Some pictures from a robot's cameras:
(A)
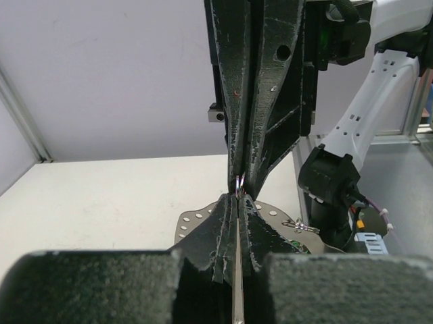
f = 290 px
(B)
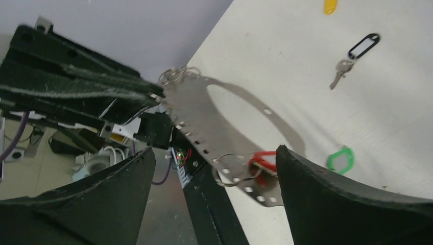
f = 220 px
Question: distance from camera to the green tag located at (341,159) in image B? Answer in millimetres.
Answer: 326

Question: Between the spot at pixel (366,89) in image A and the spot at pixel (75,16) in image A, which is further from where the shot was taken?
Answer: spot at pixel (75,16) in image A

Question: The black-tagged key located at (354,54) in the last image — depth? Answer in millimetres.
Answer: 351

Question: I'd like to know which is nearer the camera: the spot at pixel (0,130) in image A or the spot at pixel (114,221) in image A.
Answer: spot at pixel (114,221) in image A

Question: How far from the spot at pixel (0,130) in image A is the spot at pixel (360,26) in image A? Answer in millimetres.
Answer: 845

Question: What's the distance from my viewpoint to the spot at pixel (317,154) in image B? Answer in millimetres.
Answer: 353

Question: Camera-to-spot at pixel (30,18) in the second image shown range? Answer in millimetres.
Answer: 572

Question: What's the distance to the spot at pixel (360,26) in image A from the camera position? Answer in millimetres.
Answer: 272

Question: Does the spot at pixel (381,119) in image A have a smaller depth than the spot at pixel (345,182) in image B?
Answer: nope

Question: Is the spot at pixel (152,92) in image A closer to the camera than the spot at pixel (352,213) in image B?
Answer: nope

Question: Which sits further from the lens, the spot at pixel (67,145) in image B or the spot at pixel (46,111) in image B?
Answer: spot at pixel (67,145) in image B

